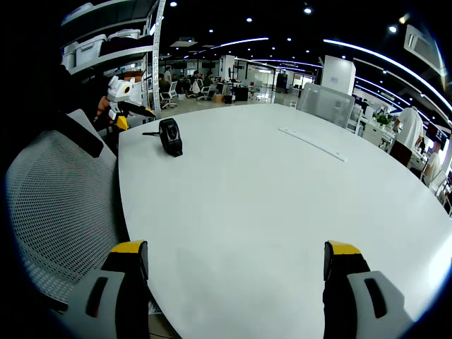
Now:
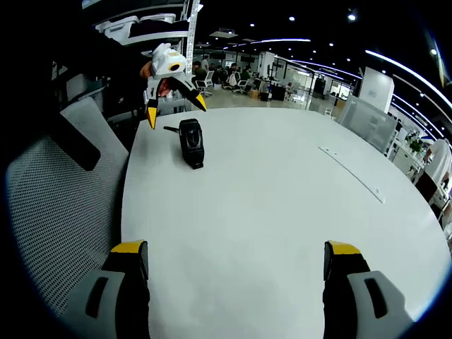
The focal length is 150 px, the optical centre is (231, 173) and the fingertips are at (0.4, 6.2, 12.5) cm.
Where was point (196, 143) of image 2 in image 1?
[175, 136]
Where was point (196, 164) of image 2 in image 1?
[176, 152]
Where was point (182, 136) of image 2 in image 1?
[163, 133]
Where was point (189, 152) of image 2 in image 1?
[170, 143]
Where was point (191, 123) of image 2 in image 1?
[169, 121]
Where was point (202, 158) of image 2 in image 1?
[181, 147]
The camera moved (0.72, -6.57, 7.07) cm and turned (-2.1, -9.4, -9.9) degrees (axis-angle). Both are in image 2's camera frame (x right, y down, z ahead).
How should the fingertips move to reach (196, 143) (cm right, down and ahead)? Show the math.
Match in image 1: (175, 136)
Lens distortion: too large to triangulate
Depth by eye ≈ 30.0 cm
Right of the camera ≈ -7.3 cm
Down from the camera ≈ -6.2 cm
From the fingertips = (right, down, depth) - fingertips = (-7.3, -6.2, 30.0) - (0.4, 6.2, 12.5) = (-7.7, -12.4, 17.5) cm
Between the fingers? no
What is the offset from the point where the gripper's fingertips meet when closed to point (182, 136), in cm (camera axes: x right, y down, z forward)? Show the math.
Match in image 1: (163, 133)
Lens distortion: too large to triangulate
Depth by eye ≈ 30.0 cm
Right of the camera ≈ -10.5 cm
Down from the camera ≈ -7.8 cm
From the fingertips = (right, down, depth) - fingertips = (-10.5, -7.8, 30.0) - (0.4, 6.2, 12.5) = (-10.9, -14.0, 17.5) cm
Between the fingers? no
